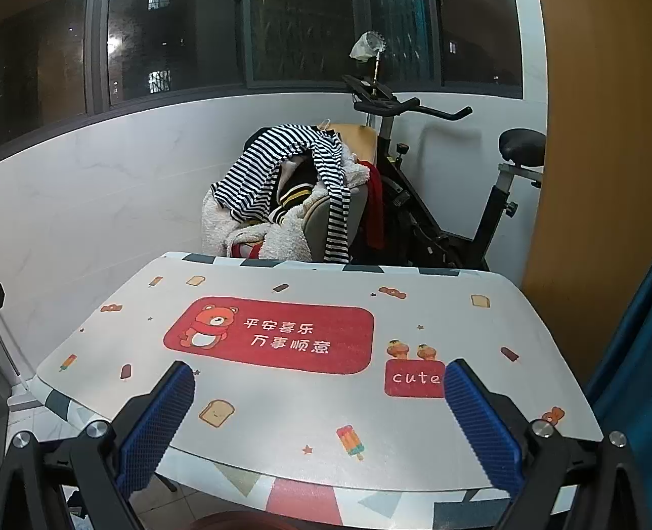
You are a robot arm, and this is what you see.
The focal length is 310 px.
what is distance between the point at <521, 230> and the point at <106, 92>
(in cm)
185.2 cm
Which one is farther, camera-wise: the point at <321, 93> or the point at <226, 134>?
the point at <321, 93>
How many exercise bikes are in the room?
There is one exercise bike.
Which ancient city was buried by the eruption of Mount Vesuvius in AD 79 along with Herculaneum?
Pompeii was buried by that eruption along with Herculaneum.
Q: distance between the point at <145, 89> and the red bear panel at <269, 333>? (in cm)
126.7 cm
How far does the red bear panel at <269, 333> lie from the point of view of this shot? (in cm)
53.1 cm
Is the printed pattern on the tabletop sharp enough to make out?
Yes, the printed pattern is clear and easy to make out.
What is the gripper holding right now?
The grippers are not holding anything.
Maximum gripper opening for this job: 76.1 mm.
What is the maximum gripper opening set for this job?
The maximum gripper opening is 76.1 mm.
